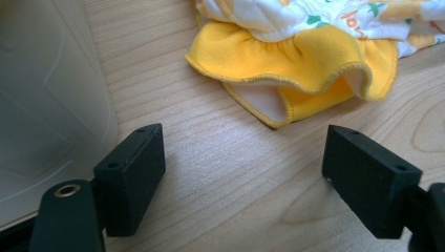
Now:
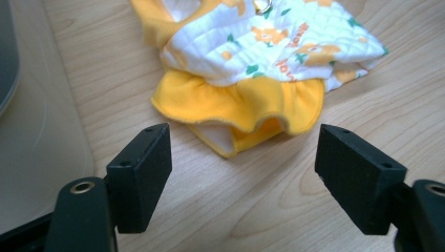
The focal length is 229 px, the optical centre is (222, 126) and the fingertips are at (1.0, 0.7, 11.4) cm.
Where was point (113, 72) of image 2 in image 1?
[141, 29]
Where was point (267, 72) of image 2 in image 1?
[332, 24]
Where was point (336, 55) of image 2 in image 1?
[423, 5]
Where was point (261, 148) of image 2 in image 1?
[319, 119]
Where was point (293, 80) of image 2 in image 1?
[363, 37]
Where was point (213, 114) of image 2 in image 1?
[265, 72]
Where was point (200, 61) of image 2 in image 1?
[252, 5]
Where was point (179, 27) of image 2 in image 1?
out of view
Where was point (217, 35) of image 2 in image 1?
out of view
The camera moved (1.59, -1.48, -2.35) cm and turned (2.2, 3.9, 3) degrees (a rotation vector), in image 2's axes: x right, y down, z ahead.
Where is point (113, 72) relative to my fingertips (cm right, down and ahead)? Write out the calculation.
In image 1: (141, 29)
Lens distortion: small
With the camera's turn undone = (141, 29) rotated by (-2.2, -3.9, -3) degrees = (120, 42)
Shift in y = 42 − 72 = -30 px
Pixels from centre = 42 − 126 = -84 px
Depth = (focal length × move down − pixels from centre × move ahead) ÷ shift = (229 × (-1.48) − (-84) × (-2.35)) ÷ (-30) = (-338.92 − 197.4) ÷ (-30) = -536.32 ÷ (-30) = 17.9 cm
Right of the camera = (x − centre x) × depth ÷ focal length = (113 − 222) × 17.9 ÷ 229 = -8.5 cm
Down from the camera = (y − centre y) × depth ÷ focal length = (72 − 126) × 17.9 ÷ 229 = -4.2 cm
Offset = (right, down, depth) − fingertips = (-8.5, -4.2, 17.9) − (1.0, 0.7, 11.4) = (-9.5, -4.9, 6.5) cm
Between the fingers? no
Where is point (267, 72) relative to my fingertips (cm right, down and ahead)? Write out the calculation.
In image 1: (332, 24)
Lens distortion: small
With the camera's turn undone = (332, 24) rotated by (-2.2, -3.9, -3) degrees = (307, 32)
Shift in x = 307 − 267 = 40 px
Pixels from centre = 307 − 222 = 85 px
Depth = (focal length × move right − pixels from centre × move ahead) ÷ shift = (229 × 1.59 − 85 × (-2.35)) ÷ 40 = (364.11 − (-199.75)) ÷ 40 = 563.86 ÷ 40 = 14.1 cm
Right of the camera = (x − centre x) × depth ÷ focal length = (267 − 222) × 14.1 ÷ 229 = 2.8 cm
Down from the camera = (y − centre y) × depth ÷ focal length = (72 − 126) × 14.1 ÷ 229 = -3.3 cm
Offset = (right, down, depth) − fingertips = (2.8, -3.3, 14.1) − (1.0, 0.7, 11.4) = (1.8, -4.0, 2.7) cm
Between the fingers? no
